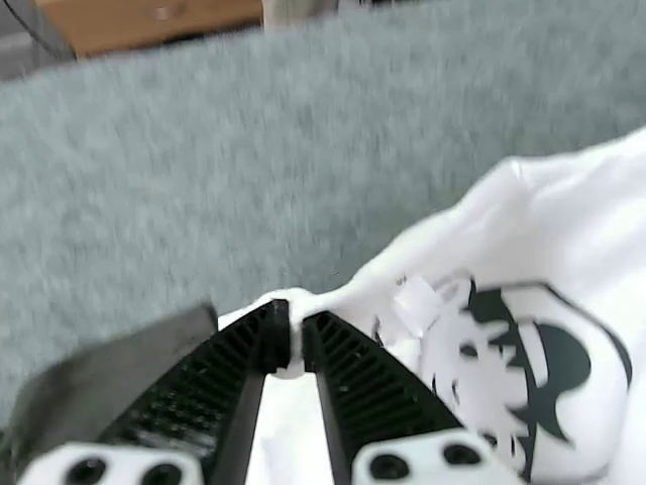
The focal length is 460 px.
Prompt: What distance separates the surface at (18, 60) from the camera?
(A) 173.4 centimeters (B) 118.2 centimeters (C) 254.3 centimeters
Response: B

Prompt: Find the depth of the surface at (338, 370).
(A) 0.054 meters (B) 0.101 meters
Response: B

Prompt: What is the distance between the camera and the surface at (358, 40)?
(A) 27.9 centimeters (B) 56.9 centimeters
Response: A

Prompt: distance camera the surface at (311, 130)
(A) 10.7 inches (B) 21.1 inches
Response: A

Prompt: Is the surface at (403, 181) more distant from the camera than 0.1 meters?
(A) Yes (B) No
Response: A

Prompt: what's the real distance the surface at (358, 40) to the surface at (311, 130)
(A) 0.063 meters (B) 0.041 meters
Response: A

